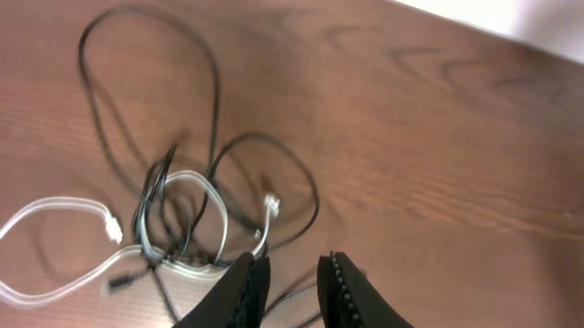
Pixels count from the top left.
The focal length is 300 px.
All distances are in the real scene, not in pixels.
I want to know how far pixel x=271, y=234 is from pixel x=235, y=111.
roughly 0.168 m
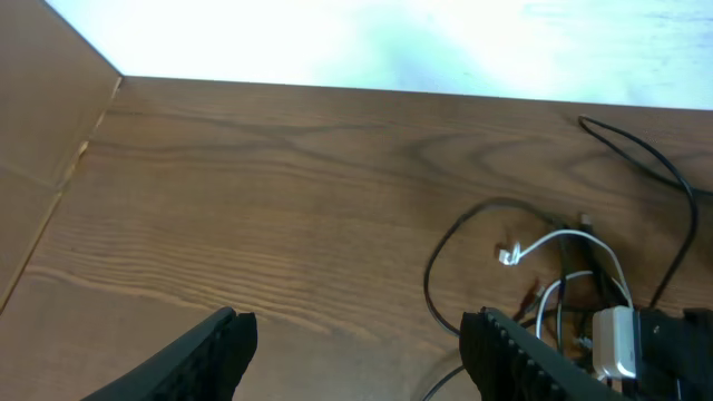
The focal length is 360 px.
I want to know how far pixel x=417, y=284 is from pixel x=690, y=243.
roughly 0.319 m
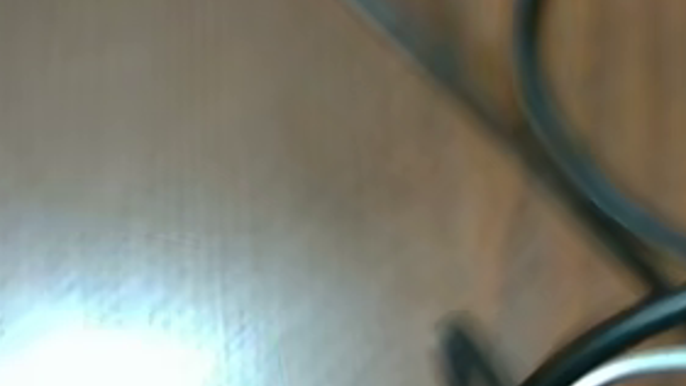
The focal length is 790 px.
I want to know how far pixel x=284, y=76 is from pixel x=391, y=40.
roughly 0.027 m
